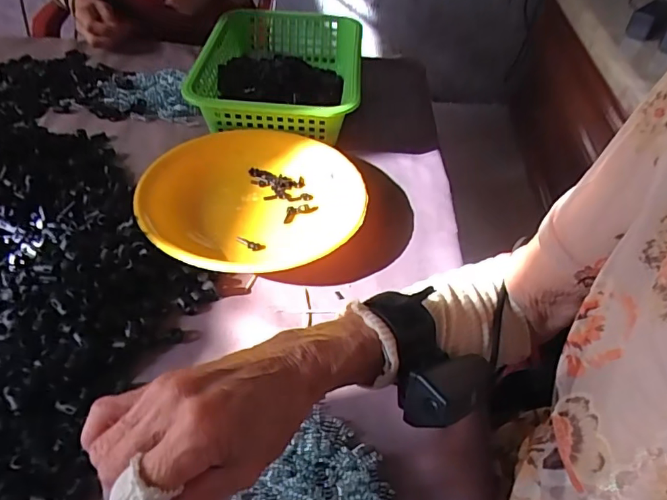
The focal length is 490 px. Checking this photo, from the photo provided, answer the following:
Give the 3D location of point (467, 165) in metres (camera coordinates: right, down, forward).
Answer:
(0.450, -0.283, 1.661)

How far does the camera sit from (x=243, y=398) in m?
0.235

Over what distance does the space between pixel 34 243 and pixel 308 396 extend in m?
0.396

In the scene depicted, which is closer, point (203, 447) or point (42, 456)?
point (203, 447)

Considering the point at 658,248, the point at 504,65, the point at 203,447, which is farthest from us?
the point at 504,65

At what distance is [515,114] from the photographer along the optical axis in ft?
5.328

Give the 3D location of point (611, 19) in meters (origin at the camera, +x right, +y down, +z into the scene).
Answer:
(0.669, -0.555, 1.190)

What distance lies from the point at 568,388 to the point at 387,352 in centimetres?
10.7

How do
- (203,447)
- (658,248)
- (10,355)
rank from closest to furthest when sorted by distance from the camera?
(203,447) < (658,248) < (10,355)

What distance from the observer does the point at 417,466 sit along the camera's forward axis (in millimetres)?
378

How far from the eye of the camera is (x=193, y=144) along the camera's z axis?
0.592 m

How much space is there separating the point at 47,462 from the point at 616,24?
1395 mm

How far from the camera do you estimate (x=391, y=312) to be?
315mm

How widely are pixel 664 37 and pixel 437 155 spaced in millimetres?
772

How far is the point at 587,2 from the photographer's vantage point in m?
1.266

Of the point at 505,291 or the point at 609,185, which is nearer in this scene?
the point at 609,185

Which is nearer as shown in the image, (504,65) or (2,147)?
(2,147)

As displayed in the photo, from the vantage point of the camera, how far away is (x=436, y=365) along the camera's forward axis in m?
0.314

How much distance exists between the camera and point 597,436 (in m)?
0.264

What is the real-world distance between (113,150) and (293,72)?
0.266 m

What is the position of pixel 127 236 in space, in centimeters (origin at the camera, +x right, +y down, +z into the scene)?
(-20.2, -1.3, 48.7)

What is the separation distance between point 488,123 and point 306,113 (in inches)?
47.64

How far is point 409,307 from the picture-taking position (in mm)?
316
